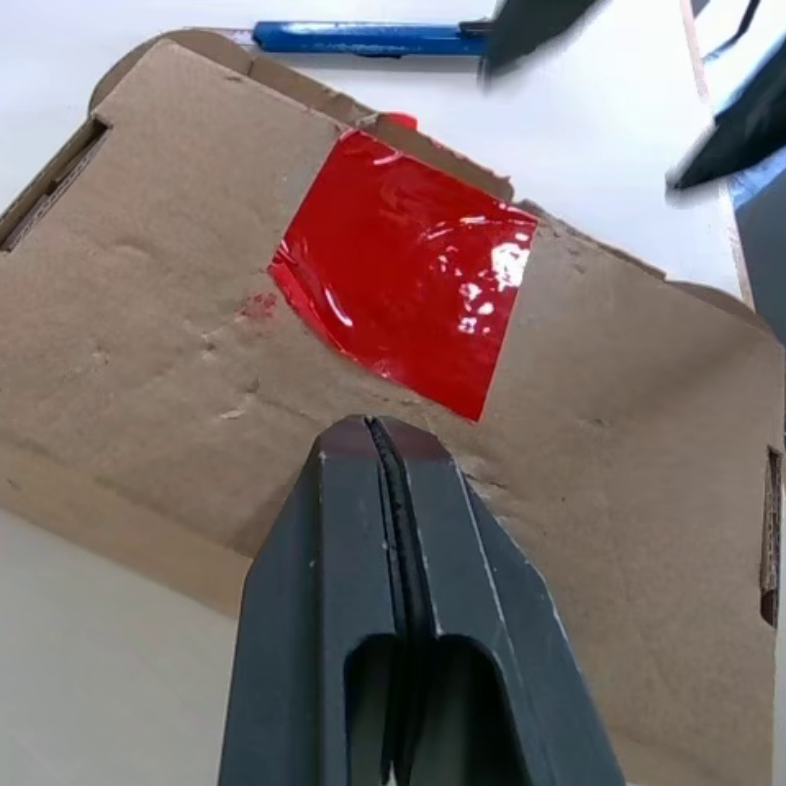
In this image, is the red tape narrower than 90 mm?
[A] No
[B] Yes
B
